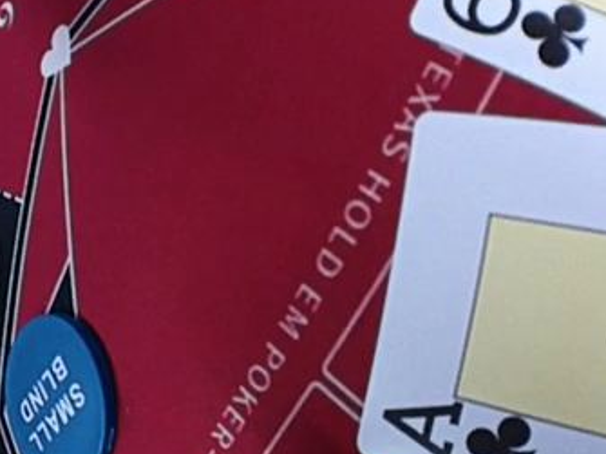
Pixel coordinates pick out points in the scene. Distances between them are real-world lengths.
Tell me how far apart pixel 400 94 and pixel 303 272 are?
0.038 metres

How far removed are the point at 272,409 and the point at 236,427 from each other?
10mm

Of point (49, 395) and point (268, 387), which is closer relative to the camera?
point (268, 387)

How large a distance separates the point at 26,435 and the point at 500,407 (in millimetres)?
131

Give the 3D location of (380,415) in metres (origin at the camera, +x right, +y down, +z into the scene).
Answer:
(0.014, 0.034, 0.108)

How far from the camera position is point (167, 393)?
0.137 m

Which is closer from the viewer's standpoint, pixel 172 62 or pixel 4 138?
pixel 172 62

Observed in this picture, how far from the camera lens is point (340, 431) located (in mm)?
112

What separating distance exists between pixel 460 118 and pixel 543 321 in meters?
0.037

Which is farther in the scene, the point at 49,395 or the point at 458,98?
the point at 49,395

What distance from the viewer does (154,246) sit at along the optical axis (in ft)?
0.467

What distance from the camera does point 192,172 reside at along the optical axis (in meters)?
0.138

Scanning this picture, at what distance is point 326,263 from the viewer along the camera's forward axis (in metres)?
0.118

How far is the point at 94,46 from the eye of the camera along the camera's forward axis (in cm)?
16.2

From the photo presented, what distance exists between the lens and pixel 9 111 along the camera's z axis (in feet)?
0.603

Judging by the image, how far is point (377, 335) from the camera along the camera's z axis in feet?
0.362

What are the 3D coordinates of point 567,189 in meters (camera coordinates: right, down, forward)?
(0.043, -0.006, 0.095)

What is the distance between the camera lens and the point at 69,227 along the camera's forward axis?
160mm

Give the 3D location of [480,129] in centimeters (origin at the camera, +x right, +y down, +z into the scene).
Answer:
(3.0, -1.7, 10.3)

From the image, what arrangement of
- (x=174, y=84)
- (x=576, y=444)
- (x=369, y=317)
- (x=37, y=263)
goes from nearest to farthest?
(x=576, y=444)
(x=369, y=317)
(x=174, y=84)
(x=37, y=263)

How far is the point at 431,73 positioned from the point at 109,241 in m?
0.088

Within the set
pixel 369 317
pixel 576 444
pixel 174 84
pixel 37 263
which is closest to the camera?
pixel 576 444

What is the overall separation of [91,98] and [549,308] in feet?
0.415
